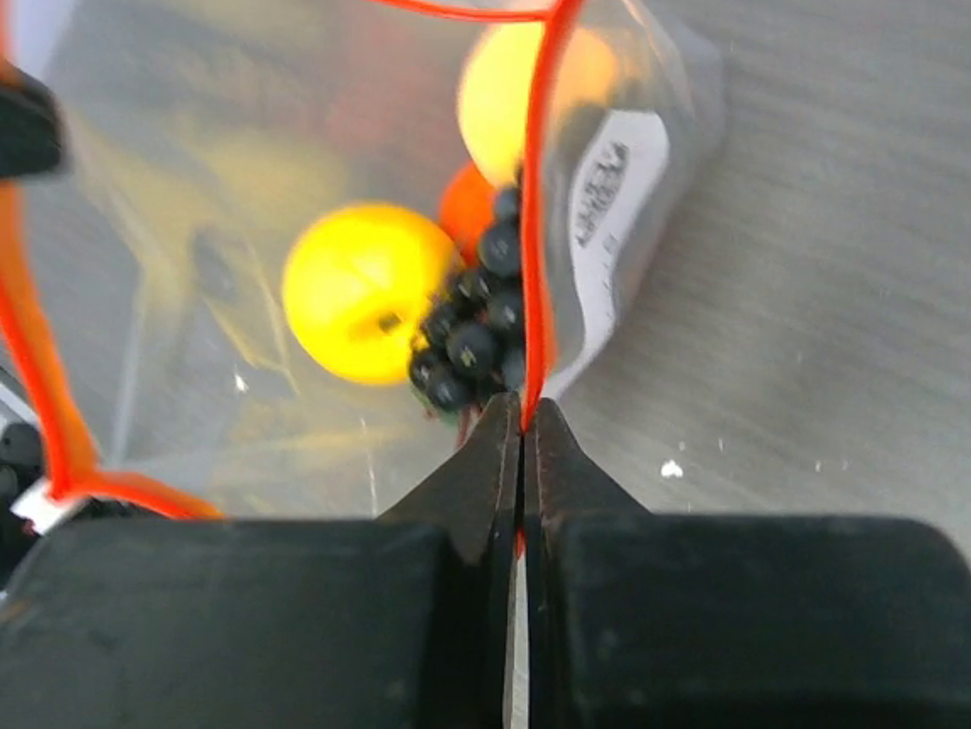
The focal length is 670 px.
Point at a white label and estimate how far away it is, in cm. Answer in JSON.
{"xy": [621, 175], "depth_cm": 21.4}
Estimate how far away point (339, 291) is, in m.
0.274
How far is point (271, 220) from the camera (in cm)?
43.7
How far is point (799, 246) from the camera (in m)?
0.322
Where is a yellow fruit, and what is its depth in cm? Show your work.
Location: (366, 271)
Edges: (326, 367), (394, 207)
Apparent span = sqrt((394 - 326)**2 + (367 - 207)**2) = 174 px
Real span ~ 7.6 cm
Distance from the camera = focal length * real span / apparent span = 670 * 7.6 / 174 = 29.3 cm
